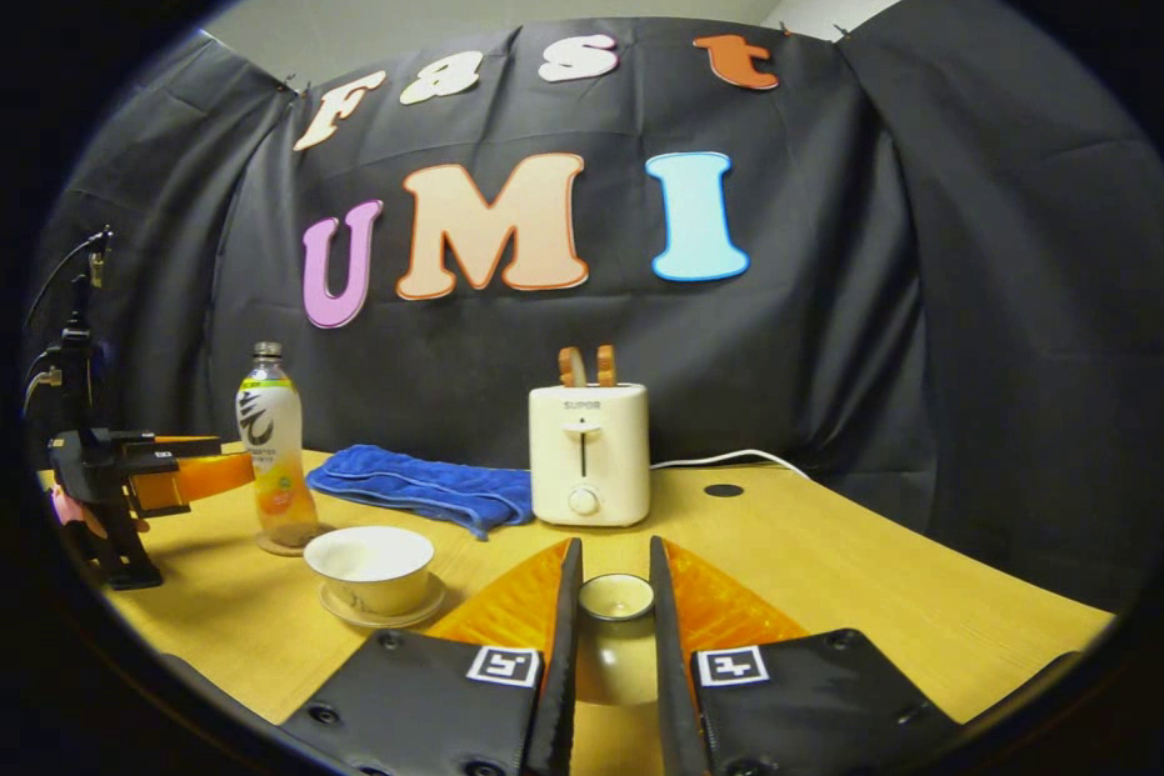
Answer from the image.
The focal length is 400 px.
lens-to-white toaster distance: 40.9 centimeters
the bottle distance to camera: 25.8 centimeters
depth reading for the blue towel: 43.7 centimeters
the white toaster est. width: 13.0 centimeters
